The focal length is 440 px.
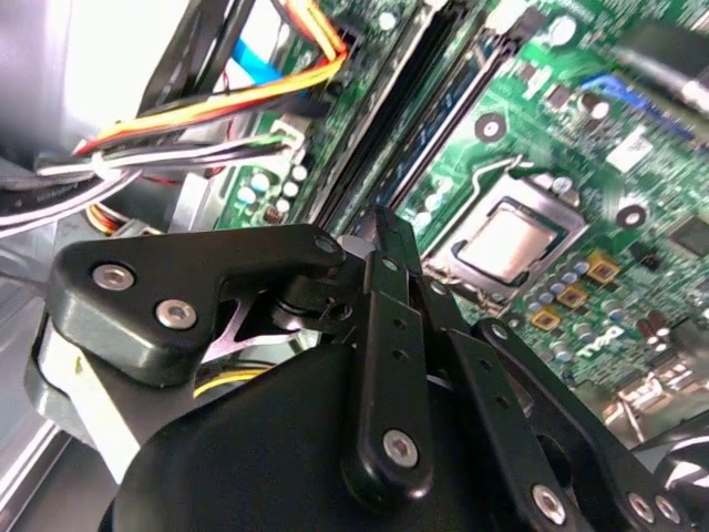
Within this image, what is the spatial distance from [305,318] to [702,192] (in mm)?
171

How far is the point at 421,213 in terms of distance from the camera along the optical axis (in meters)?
0.195

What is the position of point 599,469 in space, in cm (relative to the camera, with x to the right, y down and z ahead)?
(4.9, 4.1, 8.7)

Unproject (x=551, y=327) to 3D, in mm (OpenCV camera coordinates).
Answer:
(99, 33, 219)

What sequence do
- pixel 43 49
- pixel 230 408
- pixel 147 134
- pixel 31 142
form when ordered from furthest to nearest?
1. pixel 31 142
2. pixel 43 49
3. pixel 147 134
4. pixel 230 408

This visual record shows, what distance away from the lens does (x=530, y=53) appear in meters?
0.153

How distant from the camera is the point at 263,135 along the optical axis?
0.485 feet

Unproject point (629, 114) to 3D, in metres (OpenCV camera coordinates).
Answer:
(0.103, -0.055, 0.161)

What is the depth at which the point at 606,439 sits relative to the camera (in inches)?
3.75

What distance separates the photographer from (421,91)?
0.533ft

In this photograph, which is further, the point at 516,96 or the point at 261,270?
the point at 516,96

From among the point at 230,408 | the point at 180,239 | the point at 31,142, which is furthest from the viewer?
the point at 31,142

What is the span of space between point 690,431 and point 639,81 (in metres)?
0.150

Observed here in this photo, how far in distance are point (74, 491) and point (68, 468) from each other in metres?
0.012

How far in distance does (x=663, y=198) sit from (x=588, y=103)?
5.7 cm

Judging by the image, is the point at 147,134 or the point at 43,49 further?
the point at 43,49

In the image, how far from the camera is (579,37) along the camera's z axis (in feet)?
0.485

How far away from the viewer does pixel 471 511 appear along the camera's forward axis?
6.9 centimetres

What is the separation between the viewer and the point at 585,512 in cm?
8.6

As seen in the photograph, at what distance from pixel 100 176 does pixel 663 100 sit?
16.6 centimetres

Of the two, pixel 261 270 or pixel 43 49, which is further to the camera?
pixel 43 49

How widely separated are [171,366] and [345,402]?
0.030m

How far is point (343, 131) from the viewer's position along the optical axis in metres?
0.177
